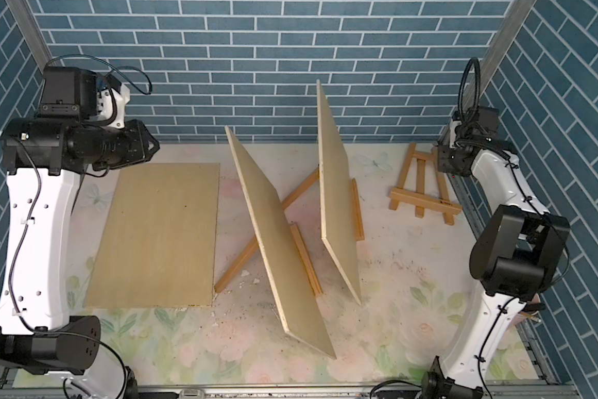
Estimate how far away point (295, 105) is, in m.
1.163
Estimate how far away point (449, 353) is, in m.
0.663
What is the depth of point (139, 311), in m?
0.886
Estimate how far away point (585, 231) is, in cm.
75.0
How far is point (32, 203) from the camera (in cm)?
41.7
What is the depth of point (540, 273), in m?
0.561
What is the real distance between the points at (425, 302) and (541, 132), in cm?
47.2
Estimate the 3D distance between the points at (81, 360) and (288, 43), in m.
0.839
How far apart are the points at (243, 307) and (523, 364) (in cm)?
61.9
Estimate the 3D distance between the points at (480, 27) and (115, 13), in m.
0.920
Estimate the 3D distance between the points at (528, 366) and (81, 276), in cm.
103.9
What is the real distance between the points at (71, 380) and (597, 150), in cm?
98.9
